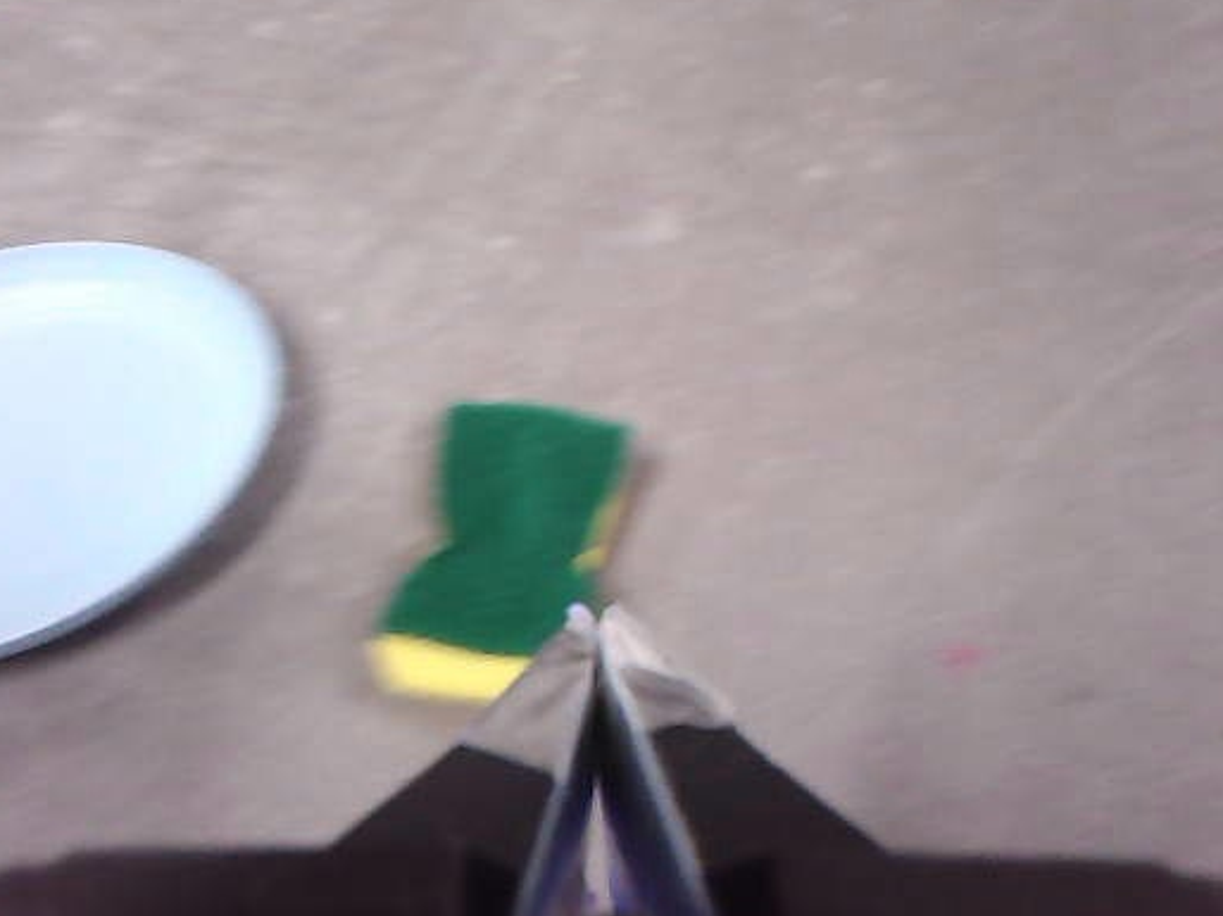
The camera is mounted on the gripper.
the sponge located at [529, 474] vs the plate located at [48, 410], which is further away The plate is more distant.
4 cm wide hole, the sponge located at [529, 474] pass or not no
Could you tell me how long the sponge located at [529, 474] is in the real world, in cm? 10.4 cm.
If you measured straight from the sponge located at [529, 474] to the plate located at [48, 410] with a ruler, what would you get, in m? It comes to 0.202 m.
